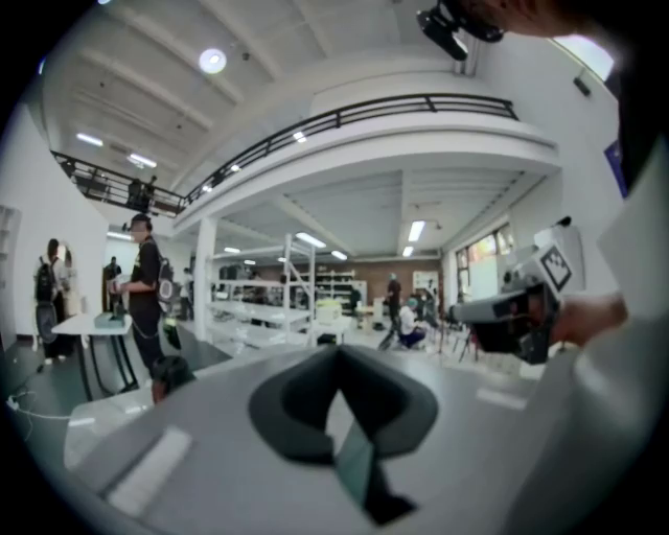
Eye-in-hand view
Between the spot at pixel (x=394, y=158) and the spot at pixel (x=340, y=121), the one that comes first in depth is the spot at pixel (x=394, y=158).
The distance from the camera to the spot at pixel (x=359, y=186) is 2.2 meters.
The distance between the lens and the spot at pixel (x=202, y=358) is 1.7 meters.
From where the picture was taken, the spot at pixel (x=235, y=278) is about 2.2 meters away.
